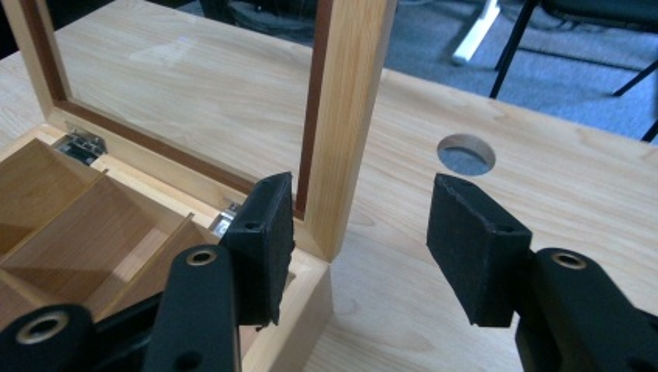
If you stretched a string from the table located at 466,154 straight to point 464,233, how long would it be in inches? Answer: The distance from the table located at 466,154 to point 464,233 is 9.9 in.
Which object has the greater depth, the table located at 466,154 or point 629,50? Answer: For the table located at 466,154 versus point 629,50, the deeper object is point 629,50.
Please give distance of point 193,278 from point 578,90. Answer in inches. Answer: Taking depth into account, point 193,278 and point 578,90 are 62.3 in apart.
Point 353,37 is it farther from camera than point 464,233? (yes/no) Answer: Yes
